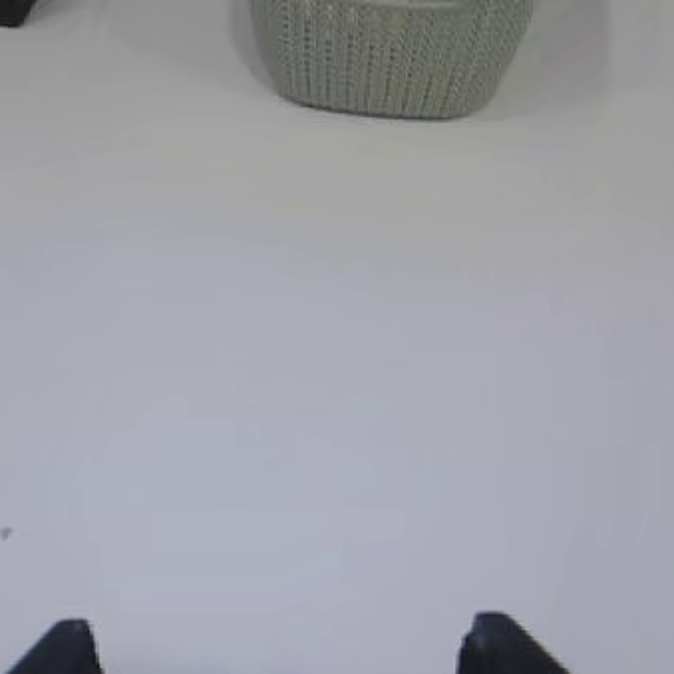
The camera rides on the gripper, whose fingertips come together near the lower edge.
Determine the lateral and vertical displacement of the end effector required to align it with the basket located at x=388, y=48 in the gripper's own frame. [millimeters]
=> right by 64 millimeters and up by 49 millimeters
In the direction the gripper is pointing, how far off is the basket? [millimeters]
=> about 408 millimeters
